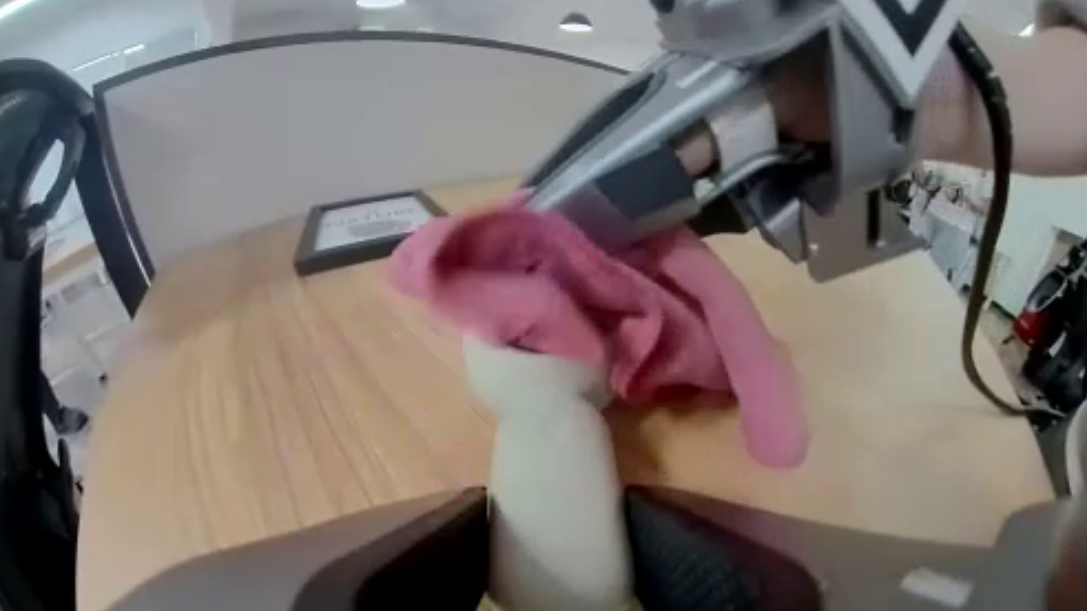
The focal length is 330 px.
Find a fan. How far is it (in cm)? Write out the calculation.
Position in the image: (552, 499)
Edges: (488, 494), (616, 478)
Span in pixels = √((616 − 488)² + (494 − 478)²) = 129 px
Actual span ≈ 3.9 cm
Depth = focal length × actual span / span in pixels = 330 × 3.9 / 129 = 10.0 cm
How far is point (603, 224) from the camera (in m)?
0.102
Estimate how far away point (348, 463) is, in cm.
11.9
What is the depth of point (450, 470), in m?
0.124
